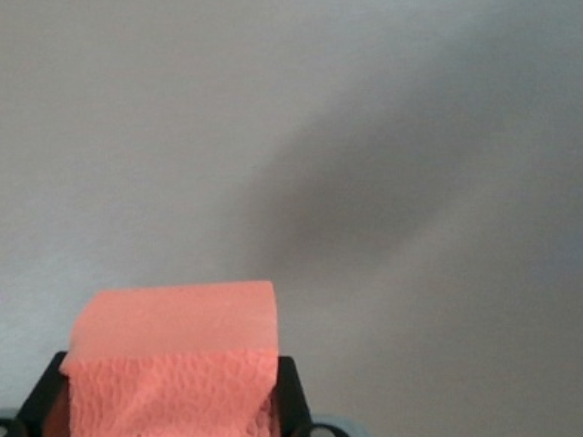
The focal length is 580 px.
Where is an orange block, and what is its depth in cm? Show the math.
Location: (170, 394)
Opposite edges: (70, 408), (274, 408)
Size in the image = 274 - 70 = 204 px
Actual size ≈ 5.0 cm
Depth = focal length × actual size / size in the image = 580 × 5.0 / 204 = 14.2 cm
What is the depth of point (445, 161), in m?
0.331
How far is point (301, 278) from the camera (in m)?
0.337
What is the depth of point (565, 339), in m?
0.329
